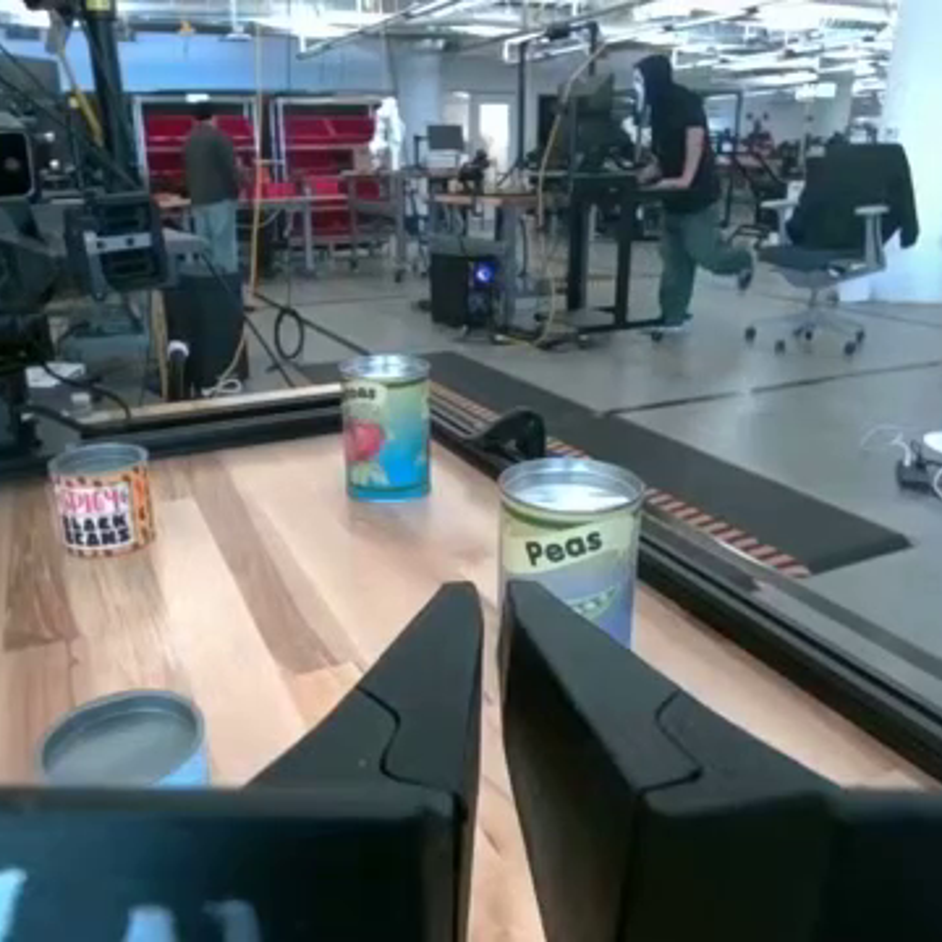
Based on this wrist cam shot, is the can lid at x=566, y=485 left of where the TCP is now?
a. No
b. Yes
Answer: a
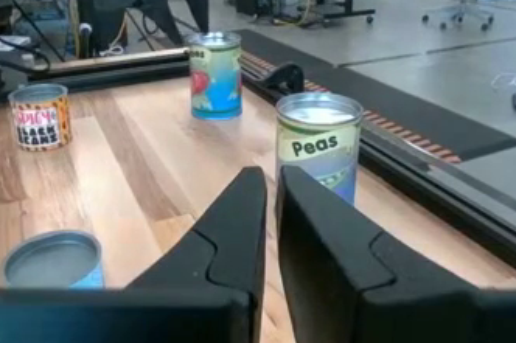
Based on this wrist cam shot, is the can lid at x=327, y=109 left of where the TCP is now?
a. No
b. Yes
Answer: a
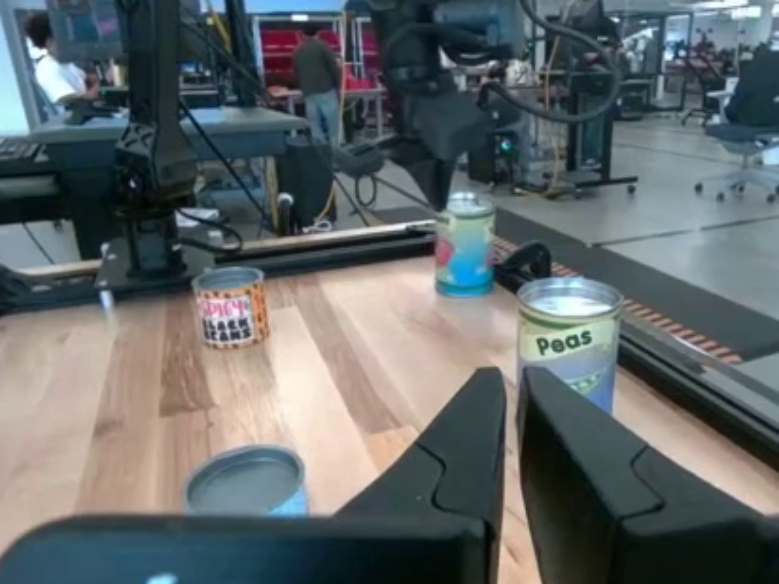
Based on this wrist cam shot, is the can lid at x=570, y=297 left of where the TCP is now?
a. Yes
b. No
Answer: b
